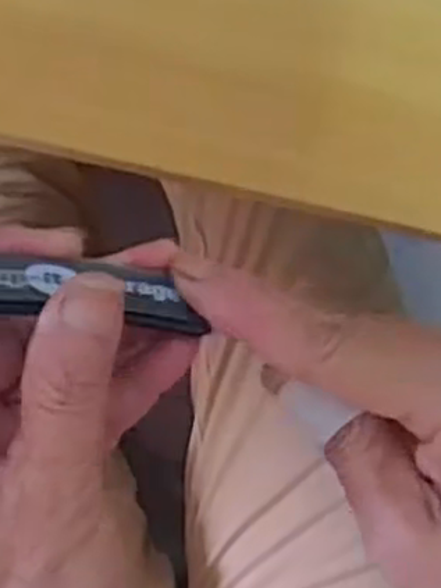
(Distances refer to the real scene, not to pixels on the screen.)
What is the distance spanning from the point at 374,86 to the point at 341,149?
0.085ft

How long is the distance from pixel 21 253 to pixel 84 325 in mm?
27

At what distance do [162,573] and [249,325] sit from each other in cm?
29.3

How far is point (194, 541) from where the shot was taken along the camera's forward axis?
18.81 inches

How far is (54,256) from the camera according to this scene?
22.7 cm

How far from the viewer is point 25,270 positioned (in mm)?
221

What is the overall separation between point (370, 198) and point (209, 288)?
118mm

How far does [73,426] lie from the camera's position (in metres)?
0.21

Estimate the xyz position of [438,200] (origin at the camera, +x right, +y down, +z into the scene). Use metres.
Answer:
(0.077, -0.033, 0.333)

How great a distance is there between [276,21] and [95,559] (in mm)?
202

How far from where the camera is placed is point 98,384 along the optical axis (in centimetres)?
21.6

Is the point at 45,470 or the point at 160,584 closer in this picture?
the point at 45,470

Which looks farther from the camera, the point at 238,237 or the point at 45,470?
the point at 238,237

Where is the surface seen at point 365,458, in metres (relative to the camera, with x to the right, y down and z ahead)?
(0.035, 0.039, 0.226)

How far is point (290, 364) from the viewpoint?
22.0 centimetres

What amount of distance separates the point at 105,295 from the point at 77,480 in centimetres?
4.2

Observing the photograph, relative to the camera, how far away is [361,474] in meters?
0.22

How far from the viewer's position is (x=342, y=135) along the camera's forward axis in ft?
1.09

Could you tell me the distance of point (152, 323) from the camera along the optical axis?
0.23 m

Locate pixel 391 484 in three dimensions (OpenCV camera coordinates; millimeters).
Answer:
(40, 45, 221)

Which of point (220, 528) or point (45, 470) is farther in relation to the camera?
point (220, 528)
